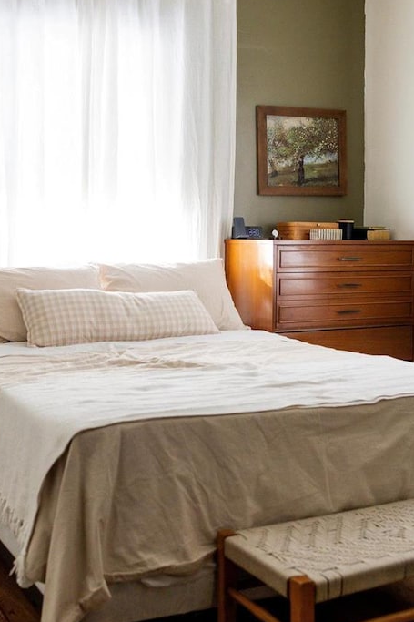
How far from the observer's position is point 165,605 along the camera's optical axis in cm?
216

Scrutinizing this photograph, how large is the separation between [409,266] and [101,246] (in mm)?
1702

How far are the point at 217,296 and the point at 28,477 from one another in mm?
2074

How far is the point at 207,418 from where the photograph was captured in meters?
2.21

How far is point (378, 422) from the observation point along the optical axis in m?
2.48

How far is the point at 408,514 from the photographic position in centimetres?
233

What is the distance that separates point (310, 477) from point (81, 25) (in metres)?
2.76

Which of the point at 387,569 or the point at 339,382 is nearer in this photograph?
the point at 387,569

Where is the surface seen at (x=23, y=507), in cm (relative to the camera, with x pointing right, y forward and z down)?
(-48, 226, 51)

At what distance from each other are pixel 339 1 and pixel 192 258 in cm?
182

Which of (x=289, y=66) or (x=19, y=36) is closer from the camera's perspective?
(x=19, y=36)

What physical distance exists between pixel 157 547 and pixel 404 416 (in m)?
0.85

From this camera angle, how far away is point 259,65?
188 inches

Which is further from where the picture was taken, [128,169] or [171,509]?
[128,169]

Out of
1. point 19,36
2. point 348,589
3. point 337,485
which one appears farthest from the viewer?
point 19,36

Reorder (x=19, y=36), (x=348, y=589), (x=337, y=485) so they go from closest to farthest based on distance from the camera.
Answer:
(x=348, y=589) → (x=337, y=485) → (x=19, y=36)

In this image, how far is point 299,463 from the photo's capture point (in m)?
2.33

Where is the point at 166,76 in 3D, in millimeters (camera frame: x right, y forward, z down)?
(-212, 4433, -1219)

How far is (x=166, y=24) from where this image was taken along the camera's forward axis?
4415 millimetres

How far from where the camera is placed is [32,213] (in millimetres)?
4120

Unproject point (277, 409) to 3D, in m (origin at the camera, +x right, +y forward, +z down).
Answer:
(0.19, 2.32, 0.26)

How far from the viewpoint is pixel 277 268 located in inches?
170

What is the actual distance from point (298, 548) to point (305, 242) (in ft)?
8.22
